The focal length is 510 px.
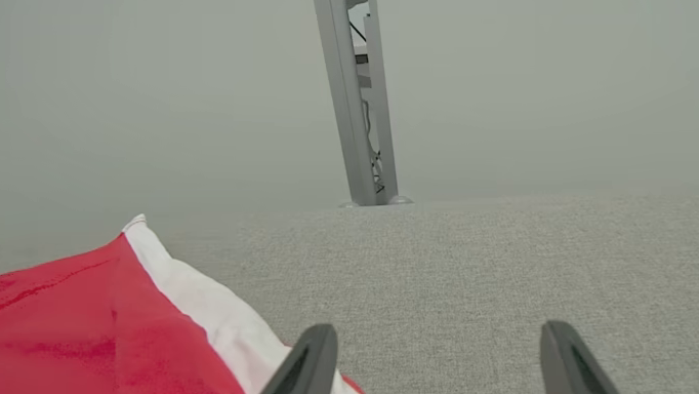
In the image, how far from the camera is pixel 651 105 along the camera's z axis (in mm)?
621

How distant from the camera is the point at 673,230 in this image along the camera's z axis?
0.316m

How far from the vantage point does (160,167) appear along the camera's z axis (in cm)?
73.9

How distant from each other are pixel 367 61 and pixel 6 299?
463 mm

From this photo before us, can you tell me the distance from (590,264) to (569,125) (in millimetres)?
410

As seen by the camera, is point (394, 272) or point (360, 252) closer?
point (394, 272)

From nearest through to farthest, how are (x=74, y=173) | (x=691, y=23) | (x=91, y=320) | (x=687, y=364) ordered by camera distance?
1. (x=687, y=364)
2. (x=91, y=320)
3. (x=691, y=23)
4. (x=74, y=173)

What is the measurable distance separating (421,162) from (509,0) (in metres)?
0.219

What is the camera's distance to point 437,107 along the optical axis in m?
0.666

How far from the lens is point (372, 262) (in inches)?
12.64

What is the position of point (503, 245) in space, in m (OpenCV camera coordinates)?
(0.101, 0.031, 0.323)

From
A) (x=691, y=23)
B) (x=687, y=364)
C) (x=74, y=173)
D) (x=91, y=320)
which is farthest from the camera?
(x=74, y=173)

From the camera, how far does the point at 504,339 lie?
0.760ft

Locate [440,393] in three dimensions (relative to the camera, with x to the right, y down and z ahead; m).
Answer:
(0.038, 0.084, 0.206)

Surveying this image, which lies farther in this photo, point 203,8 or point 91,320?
point 203,8

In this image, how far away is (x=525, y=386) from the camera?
0.202 m

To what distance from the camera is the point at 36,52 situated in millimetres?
695

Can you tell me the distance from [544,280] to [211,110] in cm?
53.0

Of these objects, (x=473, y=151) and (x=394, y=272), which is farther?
(x=473, y=151)

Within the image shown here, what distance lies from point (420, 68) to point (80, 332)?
48.7 cm

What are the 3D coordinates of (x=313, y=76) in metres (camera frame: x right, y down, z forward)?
(-0.041, -0.144, 0.667)

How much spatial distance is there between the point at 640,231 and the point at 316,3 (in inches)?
18.00

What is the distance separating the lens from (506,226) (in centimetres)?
35.4
